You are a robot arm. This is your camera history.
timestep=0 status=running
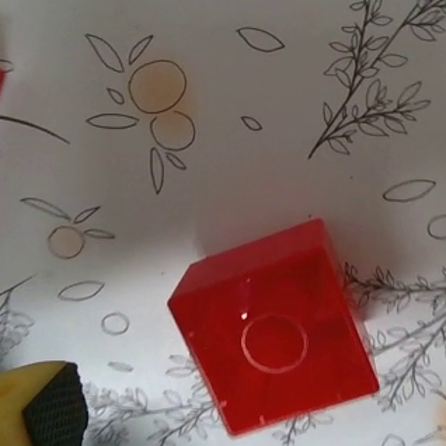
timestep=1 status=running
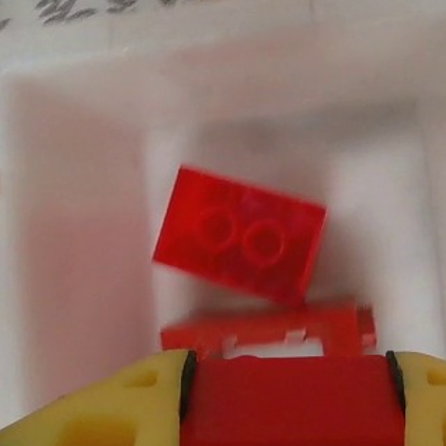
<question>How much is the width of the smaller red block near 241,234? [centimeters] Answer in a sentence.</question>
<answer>To grasp the smaller red block near 241,234, the gripper must open about 3.1cm.</answer>
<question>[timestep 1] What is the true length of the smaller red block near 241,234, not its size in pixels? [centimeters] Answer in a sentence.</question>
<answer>The maximum extent of the smaller red block near 241,234 is roughly 4.7cm.</answer>
